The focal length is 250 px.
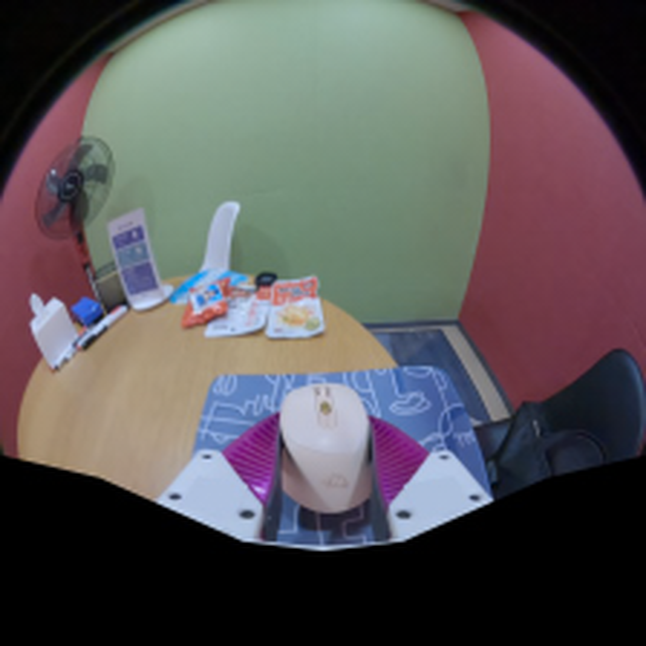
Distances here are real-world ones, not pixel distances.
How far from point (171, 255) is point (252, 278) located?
3.125ft

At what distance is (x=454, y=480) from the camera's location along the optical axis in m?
0.075

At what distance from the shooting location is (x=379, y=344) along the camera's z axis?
0.345m

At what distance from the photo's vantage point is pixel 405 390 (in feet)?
0.907

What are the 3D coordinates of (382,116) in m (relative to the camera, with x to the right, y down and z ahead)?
(0.264, -0.923, 0.822)

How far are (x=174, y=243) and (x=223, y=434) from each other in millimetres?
1231

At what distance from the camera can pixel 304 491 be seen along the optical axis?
12.4 cm

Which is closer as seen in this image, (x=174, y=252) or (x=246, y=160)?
(x=246, y=160)

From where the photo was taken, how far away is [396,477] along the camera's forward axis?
86 mm

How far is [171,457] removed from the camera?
0.650 feet

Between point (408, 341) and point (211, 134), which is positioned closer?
point (211, 134)

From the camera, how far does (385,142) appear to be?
2.973 ft

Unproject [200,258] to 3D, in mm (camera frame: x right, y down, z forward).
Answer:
(-644, -336, 1182)

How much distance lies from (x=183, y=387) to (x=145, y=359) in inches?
4.13

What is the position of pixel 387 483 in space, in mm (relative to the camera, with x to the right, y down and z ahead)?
(26, 64, 83)

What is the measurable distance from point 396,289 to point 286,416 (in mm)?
1353

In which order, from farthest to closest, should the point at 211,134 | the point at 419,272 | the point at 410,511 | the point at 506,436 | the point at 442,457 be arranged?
the point at 419,272
the point at 211,134
the point at 506,436
the point at 442,457
the point at 410,511

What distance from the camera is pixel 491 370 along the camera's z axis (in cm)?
117.8

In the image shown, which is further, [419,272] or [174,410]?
[419,272]

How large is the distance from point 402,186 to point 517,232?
0.621 metres

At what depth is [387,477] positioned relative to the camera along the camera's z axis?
3.43 inches

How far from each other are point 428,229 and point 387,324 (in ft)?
2.073

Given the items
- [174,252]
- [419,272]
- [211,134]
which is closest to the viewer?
[211,134]
